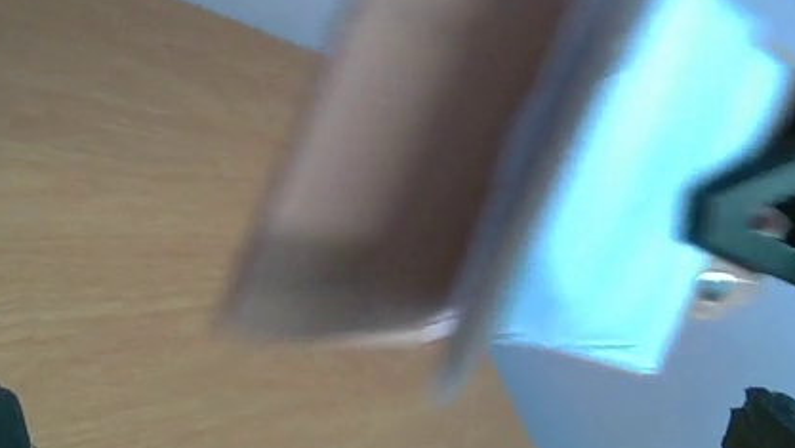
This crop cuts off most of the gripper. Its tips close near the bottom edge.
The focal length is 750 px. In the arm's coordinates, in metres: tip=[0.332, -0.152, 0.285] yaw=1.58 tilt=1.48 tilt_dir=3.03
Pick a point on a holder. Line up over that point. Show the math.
Holder: pixel (414, 151)
Where the gripper would land: below the picture
Error right in the picture ≈ 0.014 m
Error up in the picture ≈ 0.080 m
Picture right, in the arm's axes = (cos(yaw), sin(yaw)) = (cos(1.58), sin(1.58)) = (-0.009, 1.000)
Picture up, in the arm's axes = (-sin(yaw), cos(yaw)) = (-1.000, -0.009)
Move = error right · picture right + error up · picture up = 0.014 · (-0.009, 1.000) + 0.080 · (-1.000, -0.009) = (-0.080, 0.013) m
Target = tip + move = (0.332, -0.152) + (-0.080, 0.013) = (0.252, -0.139) m
Distance to move = √((-0.080)² + 0.013²) = 0.081 m
Already lined up (within 0.02 m)? 0.081 ≥ 0.02, so no
